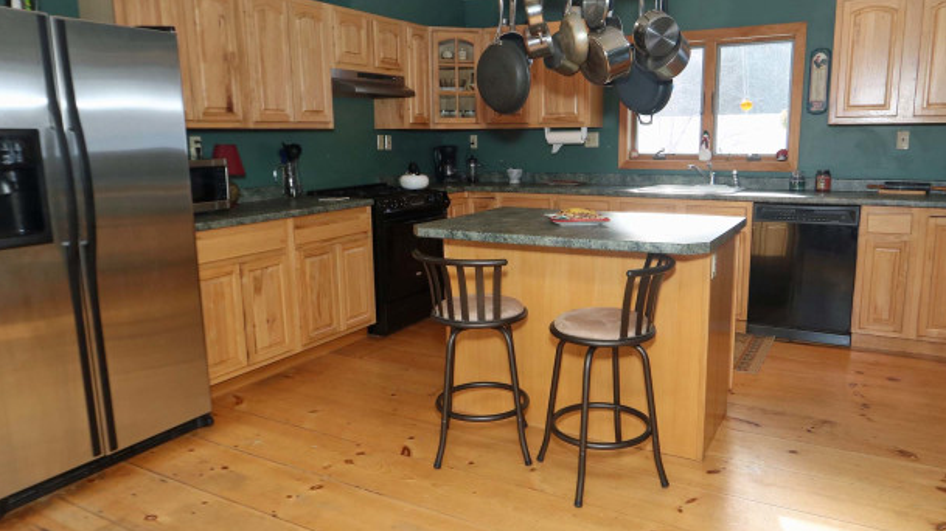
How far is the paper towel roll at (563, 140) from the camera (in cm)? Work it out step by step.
Edges: (544, 135), (588, 135)
Real span ≈ 37.0 cm
Span in the image = 588 − 544 = 44 px
Focal length ≈ 640 px
Distance = focal length × real span / span in the image = 640 × 37.0 / 44 = 538.2 cm
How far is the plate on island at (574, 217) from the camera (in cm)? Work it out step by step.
Edges: (547, 217), (607, 216)
Real span ≈ 27.2 cm
Span in the image = √((607 − 547)² + (217 − 216)²) = 60 px
Distance = focal length × real span / span in the image = 640 × 27.2 / 60 = 290.1 cm
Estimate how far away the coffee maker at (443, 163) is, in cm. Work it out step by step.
Edges: (445, 144), (445, 182)
Real span ≈ 34.2 cm
Span in the image = 182 − 144 = 38 px
Distance = focal length × real span / span in the image = 640 × 34.2 / 38 = 576.0 cm
